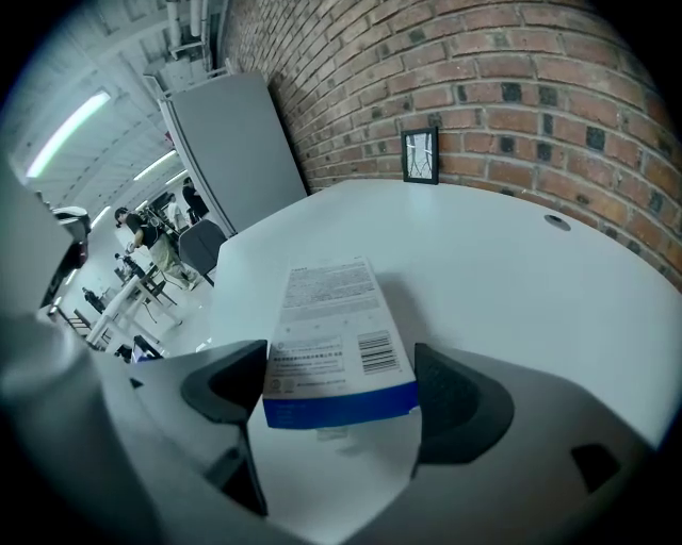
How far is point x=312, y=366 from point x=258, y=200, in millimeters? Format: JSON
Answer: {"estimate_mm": 958}
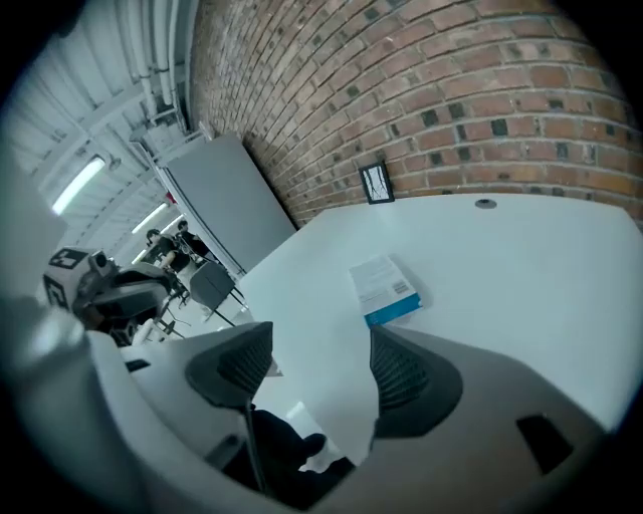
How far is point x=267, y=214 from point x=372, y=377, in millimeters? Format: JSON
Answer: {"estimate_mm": 1065}
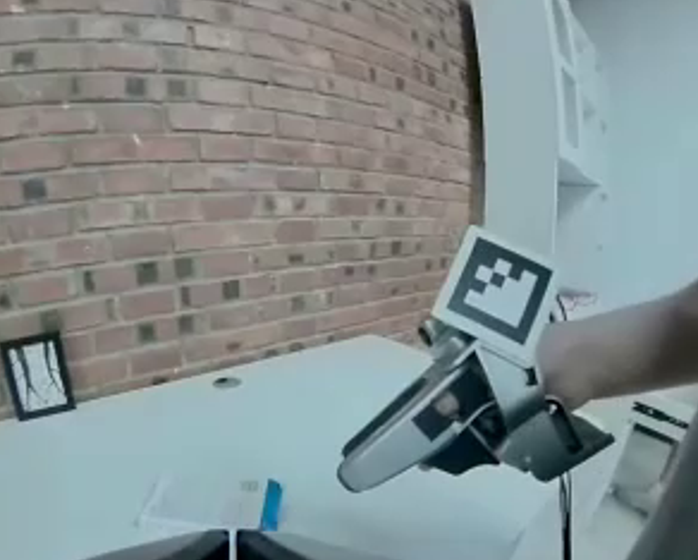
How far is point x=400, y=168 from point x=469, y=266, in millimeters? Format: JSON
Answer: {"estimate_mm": 934}
